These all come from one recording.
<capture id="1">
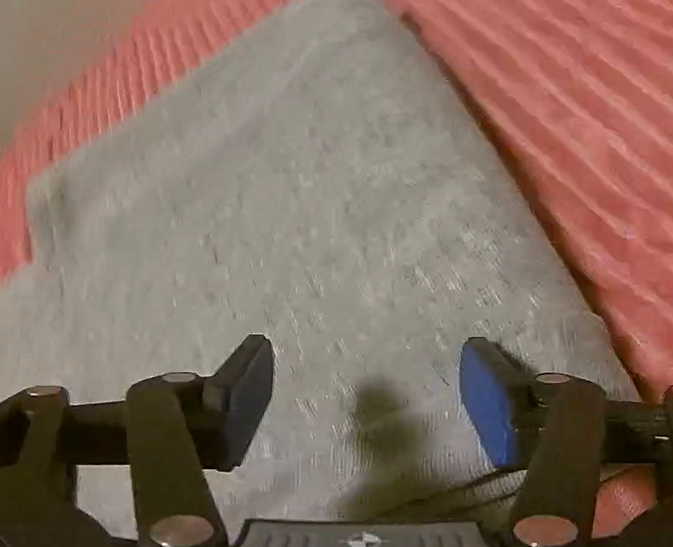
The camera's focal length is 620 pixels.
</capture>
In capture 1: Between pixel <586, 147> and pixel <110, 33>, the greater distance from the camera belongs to pixel <110, 33>.
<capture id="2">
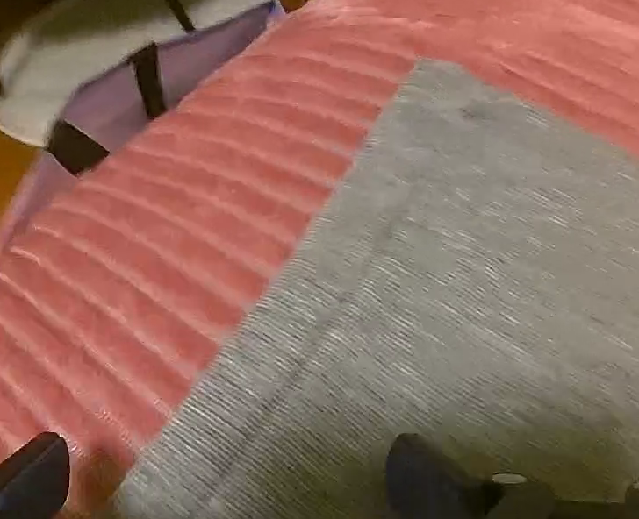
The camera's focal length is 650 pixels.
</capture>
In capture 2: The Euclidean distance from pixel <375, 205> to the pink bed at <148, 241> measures 7.7 cm.
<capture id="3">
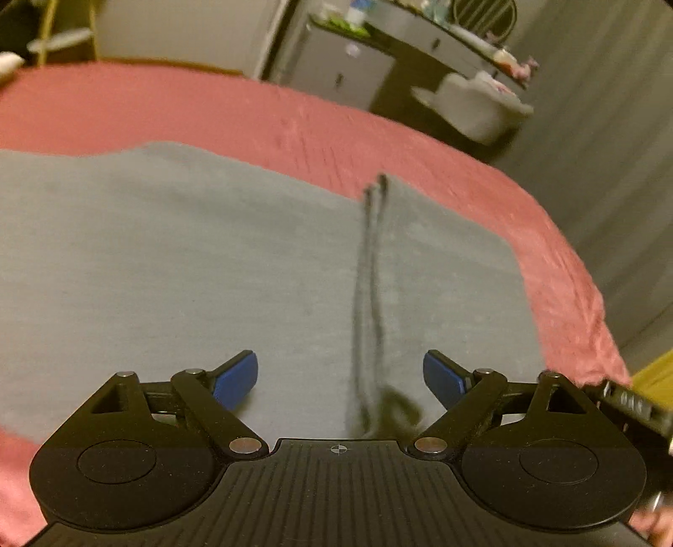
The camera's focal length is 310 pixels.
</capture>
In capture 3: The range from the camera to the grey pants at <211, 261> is 22.9 cm.
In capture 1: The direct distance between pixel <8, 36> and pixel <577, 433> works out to 201.3 cm.
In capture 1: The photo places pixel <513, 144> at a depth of 21.8 cm.
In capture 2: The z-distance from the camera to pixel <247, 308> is 19.2 cm.
